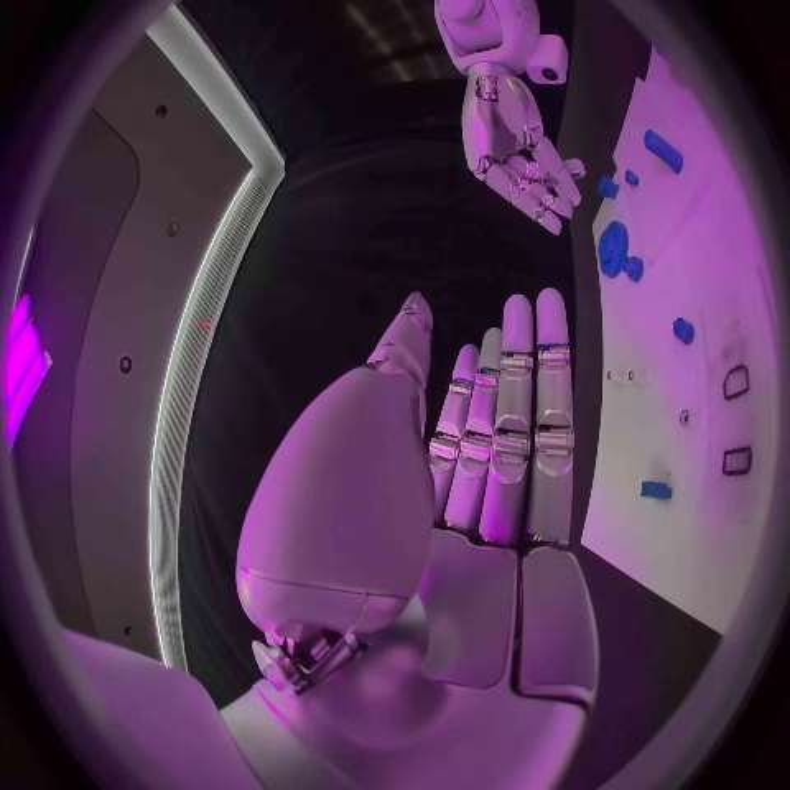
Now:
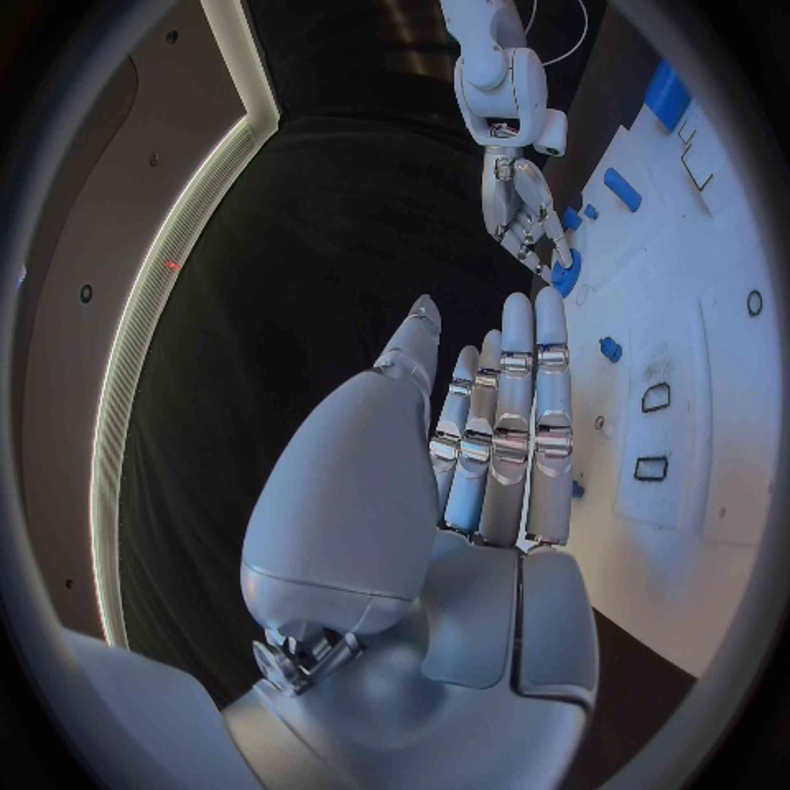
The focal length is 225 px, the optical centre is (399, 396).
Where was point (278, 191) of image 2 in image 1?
[295, 231]
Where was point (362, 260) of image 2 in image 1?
[392, 280]
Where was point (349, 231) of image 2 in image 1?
[373, 254]
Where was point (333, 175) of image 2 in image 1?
[346, 202]
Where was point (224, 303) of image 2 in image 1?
[259, 352]
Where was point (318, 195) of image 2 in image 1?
[335, 225]
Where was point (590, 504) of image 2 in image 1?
[678, 504]
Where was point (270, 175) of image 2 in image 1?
[284, 217]
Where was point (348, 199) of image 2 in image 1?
[365, 223]
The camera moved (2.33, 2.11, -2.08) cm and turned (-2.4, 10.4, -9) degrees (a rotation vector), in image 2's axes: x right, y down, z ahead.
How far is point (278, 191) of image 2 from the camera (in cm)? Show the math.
Same point in image 1: (295, 231)
Lens distortion: too large to triangulate
Estimated depth ≈ 72.8 cm
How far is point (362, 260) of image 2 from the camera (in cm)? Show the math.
Same point in image 1: (392, 280)
Lens distortion: too large to triangulate
Estimated depth ≈ 65.9 cm
